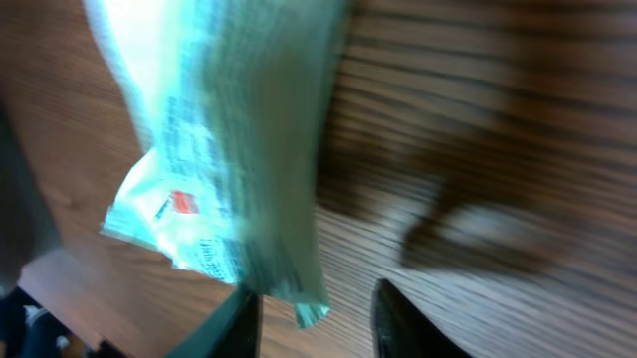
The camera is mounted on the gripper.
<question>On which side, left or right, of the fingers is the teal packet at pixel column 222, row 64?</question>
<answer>Looks like left.</answer>
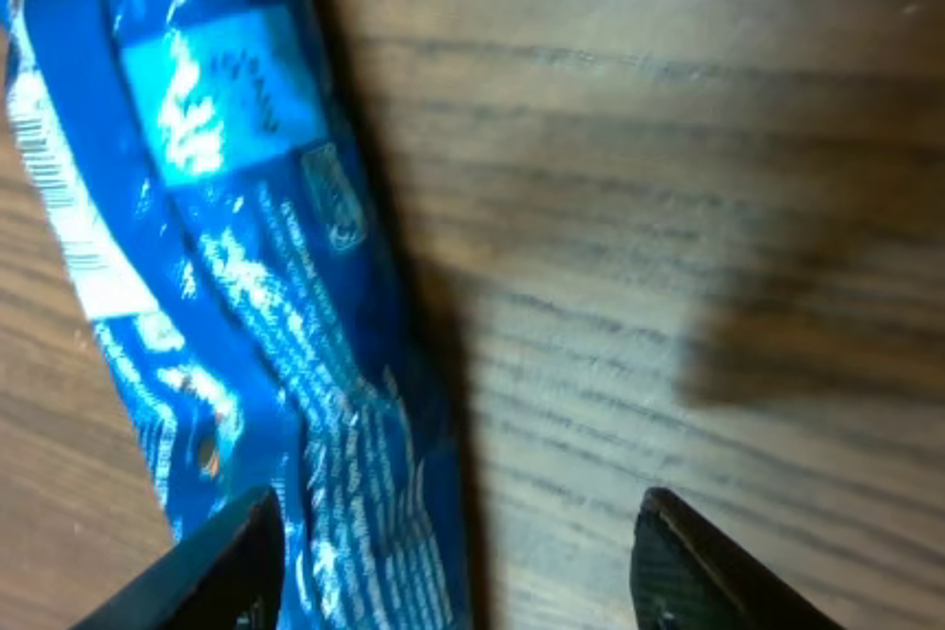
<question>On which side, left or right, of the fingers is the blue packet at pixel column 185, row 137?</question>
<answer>Looks like left.</answer>
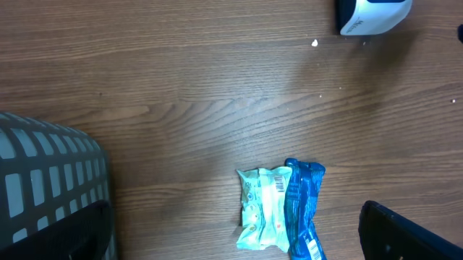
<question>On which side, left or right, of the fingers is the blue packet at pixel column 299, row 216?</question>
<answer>Looks like right.</answer>
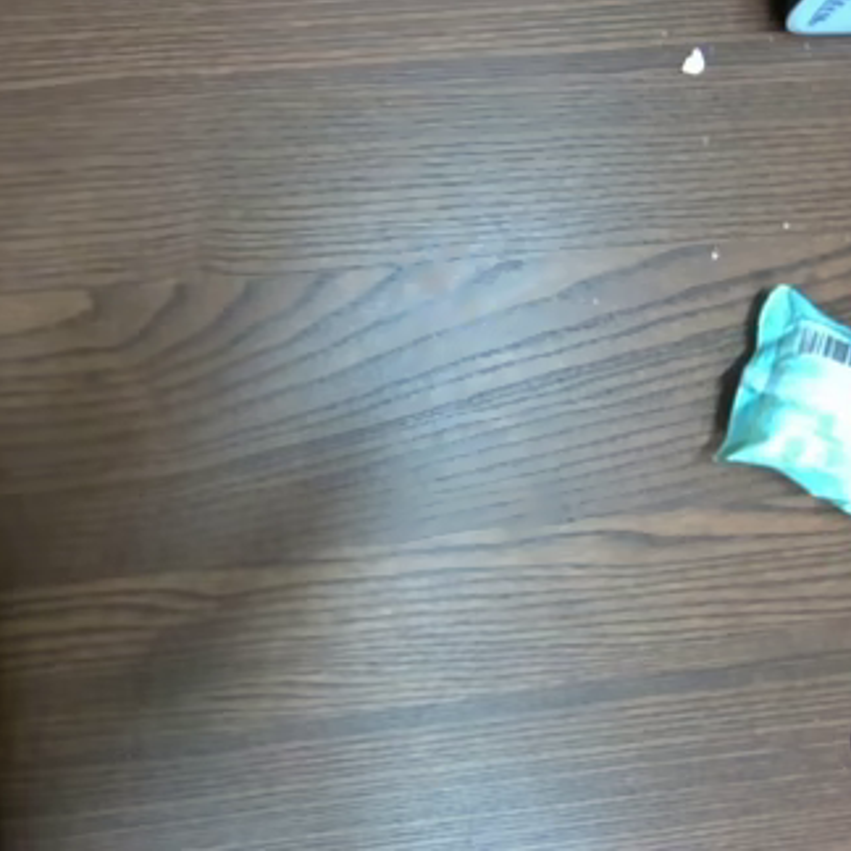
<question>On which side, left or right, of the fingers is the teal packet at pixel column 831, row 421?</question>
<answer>Looks like right.</answer>
